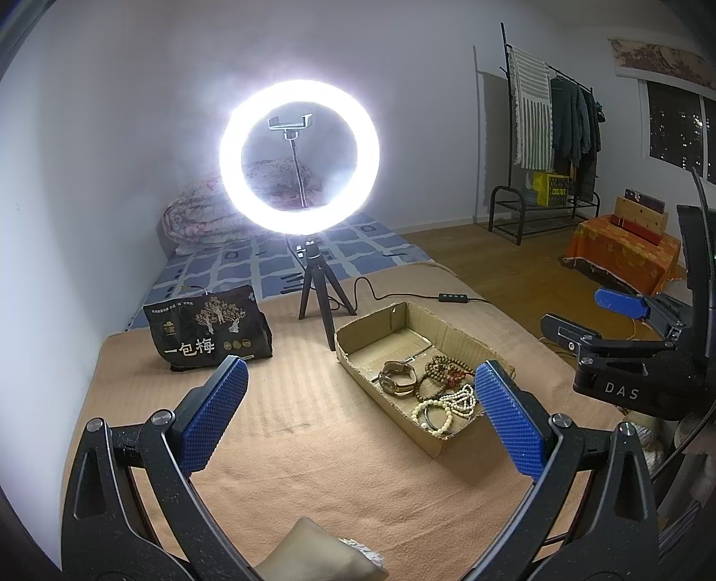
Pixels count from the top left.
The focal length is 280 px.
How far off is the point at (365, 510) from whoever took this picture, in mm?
Approximately 241 mm.
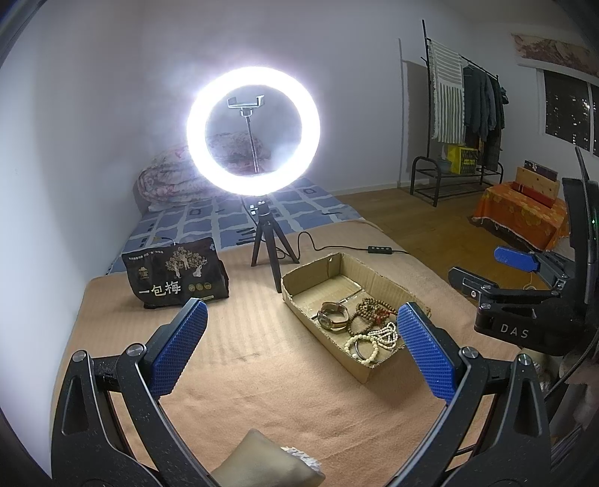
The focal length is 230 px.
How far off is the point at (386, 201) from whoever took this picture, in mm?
Approximately 1843 mm.
